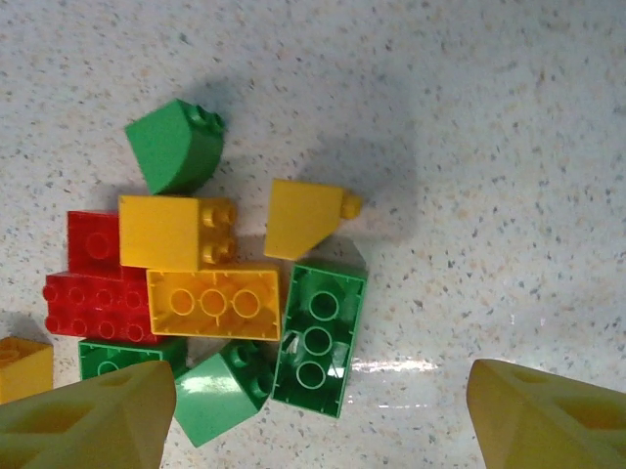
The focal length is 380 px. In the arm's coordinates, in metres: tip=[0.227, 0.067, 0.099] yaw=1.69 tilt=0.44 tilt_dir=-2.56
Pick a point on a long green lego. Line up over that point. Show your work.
Long green lego: pixel (320, 337)
Where the gripper would land: (355, 303)
Error right in the image ≈ -0.015 m
Error up in the image ≈ -0.016 m
Image right, in the arm's axes = (cos(yaw), sin(yaw)) = (cos(1.69), sin(1.69)) = (-0.119, 0.993)
Image up, in the arm's axes = (-sin(yaw), cos(yaw)) = (-0.993, -0.119)
Move = error right × image right + error up × image up = -0.015 × (-0.119, 0.993) + (-0.016) × (-0.993, -0.119) = (0.018, -0.013) m
Target = tip + move = (0.227, 0.067) + (0.018, -0.013) = (0.245, 0.054) m
Length of the move = √(0.018² + (-0.013)²) = 0.022 m
Lined up to begin with (within 0.02 m)? 0.022 ≥ 0.02, so no
